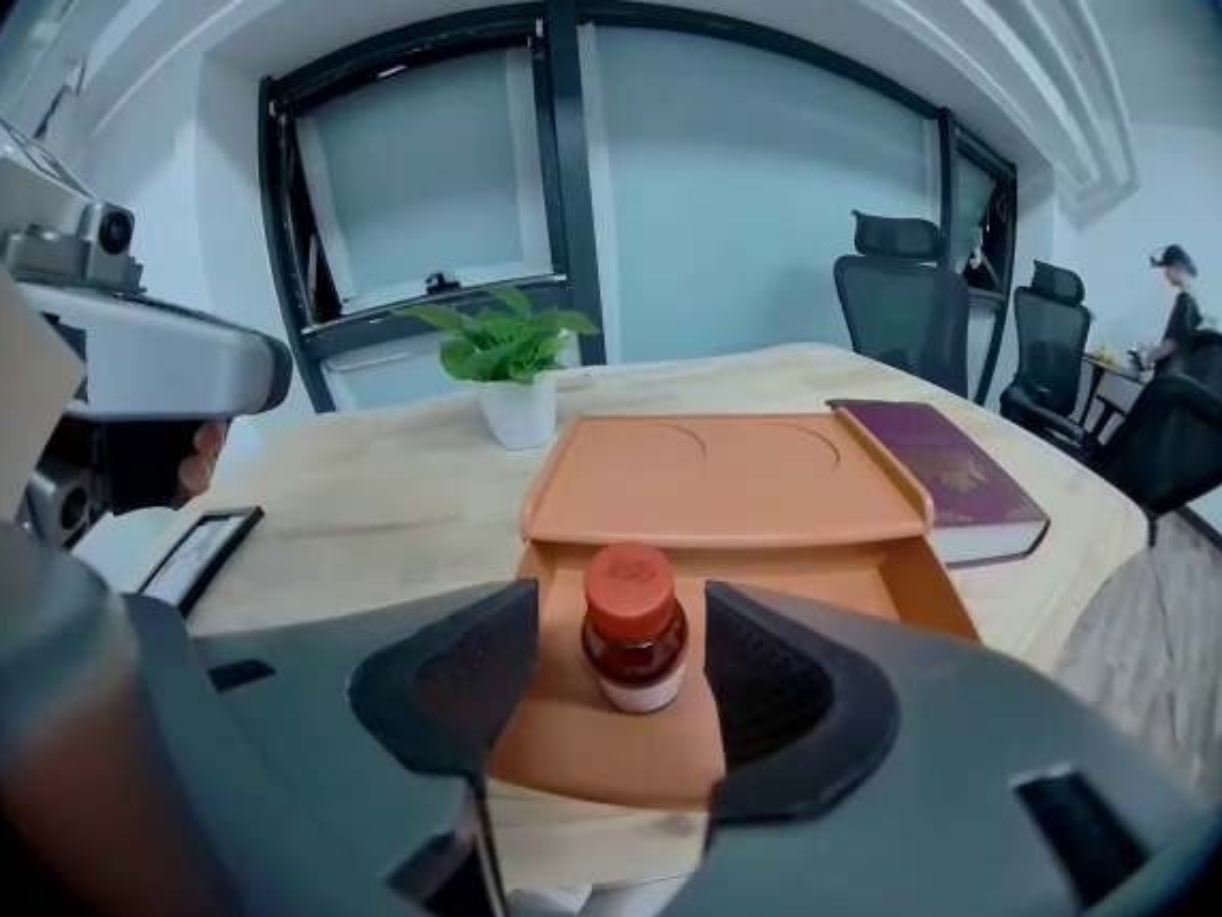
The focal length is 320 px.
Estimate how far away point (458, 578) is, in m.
0.23
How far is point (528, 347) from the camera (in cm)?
35.1
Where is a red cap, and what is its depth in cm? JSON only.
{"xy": [631, 582], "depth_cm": 9.6}
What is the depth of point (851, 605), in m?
0.17
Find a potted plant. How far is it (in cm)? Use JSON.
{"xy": [507, 353], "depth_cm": 32.5}
